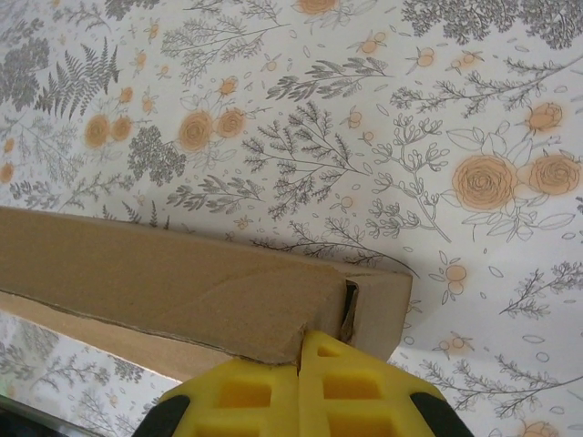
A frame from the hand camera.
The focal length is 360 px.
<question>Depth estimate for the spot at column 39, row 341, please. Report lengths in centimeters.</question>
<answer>The depth is 40.8 centimeters.</answer>
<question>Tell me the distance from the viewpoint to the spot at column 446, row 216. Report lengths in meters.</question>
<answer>About 0.250 meters.</answer>
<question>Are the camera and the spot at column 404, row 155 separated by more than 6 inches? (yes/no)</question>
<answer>yes</answer>
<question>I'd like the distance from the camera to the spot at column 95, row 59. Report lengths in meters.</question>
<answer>Close to 0.432 meters.</answer>
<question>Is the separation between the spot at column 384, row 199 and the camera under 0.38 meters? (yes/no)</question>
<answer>yes</answer>
